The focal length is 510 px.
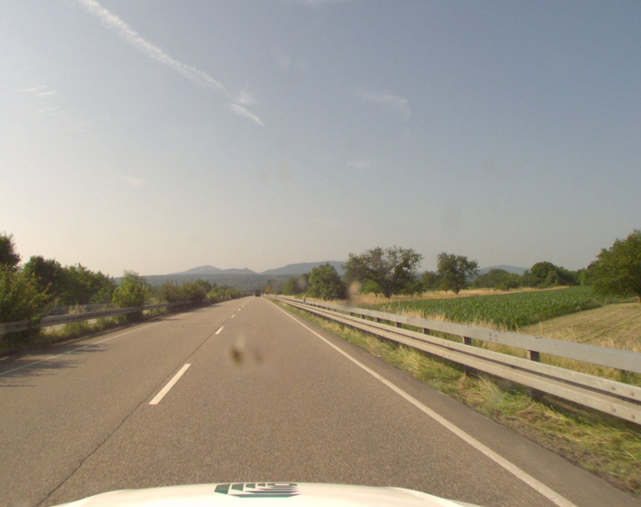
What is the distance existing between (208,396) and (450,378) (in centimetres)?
424

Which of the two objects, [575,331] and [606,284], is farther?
[606,284]

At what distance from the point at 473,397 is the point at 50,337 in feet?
45.8

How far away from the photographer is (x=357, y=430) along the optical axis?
554 cm

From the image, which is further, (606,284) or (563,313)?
(606,284)

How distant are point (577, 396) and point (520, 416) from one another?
1.55m

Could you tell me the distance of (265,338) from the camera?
16.6 metres

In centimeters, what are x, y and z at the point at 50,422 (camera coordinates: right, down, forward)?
(-325, 199, 552)

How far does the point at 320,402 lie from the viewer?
6.86m

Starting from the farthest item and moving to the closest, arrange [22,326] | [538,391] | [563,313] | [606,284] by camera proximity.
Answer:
[606,284]
[563,313]
[22,326]
[538,391]

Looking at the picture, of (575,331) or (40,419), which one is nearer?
(40,419)

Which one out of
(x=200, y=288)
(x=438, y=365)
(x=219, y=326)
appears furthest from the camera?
(x=200, y=288)

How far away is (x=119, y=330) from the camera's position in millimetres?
20002

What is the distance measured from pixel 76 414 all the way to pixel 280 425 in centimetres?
269

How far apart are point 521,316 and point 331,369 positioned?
30980mm

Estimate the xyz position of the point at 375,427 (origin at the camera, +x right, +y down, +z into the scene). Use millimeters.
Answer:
(572, 1931, 5674)

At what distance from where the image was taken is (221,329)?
2021 centimetres

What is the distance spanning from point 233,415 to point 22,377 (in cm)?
528

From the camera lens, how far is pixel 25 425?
541 cm

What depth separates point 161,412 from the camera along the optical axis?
6195 mm

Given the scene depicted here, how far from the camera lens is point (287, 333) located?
18400 millimetres

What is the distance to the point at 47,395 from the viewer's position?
705 cm

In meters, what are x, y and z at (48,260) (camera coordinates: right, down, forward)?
(-42.84, 0.97, 73.88)
